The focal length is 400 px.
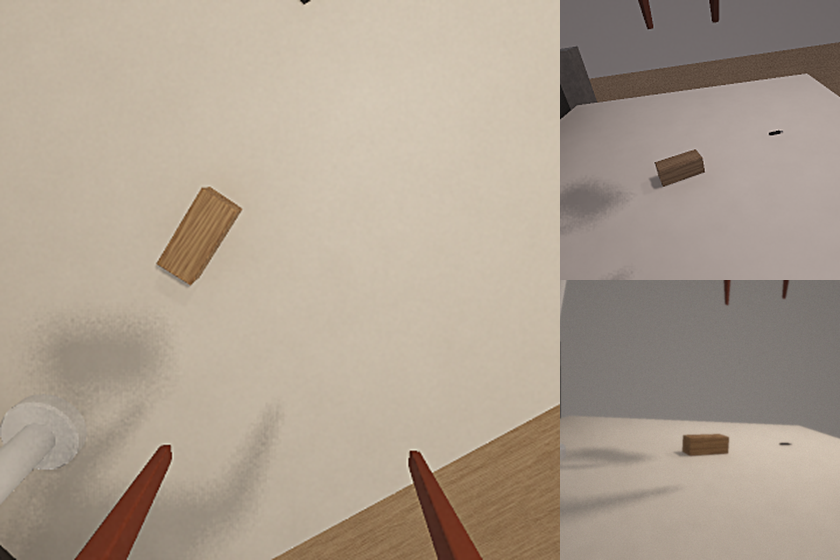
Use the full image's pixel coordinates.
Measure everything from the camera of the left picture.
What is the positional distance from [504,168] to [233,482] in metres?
0.472

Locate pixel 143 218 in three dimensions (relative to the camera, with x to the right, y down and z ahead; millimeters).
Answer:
(-140, -64, 423)

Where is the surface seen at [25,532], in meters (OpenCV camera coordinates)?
(-0.327, 0.327, 0.538)

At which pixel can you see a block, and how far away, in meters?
(199,235), 0.386 meters

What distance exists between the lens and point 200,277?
0.435 meters

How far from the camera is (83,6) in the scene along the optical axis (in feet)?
1.237

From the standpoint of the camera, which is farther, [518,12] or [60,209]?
[60,209]

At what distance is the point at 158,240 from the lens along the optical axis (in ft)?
1.403

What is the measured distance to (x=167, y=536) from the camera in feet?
1.726

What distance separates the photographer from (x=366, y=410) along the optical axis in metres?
0.462

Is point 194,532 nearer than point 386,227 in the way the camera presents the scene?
No

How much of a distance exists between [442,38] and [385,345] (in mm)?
311

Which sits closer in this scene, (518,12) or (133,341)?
(518,12)

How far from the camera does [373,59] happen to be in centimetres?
36.9

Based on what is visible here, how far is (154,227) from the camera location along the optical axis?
42.5 cm

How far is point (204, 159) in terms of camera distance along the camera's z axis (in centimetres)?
40.3

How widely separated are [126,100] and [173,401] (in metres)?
0.327

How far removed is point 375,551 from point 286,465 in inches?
48.60
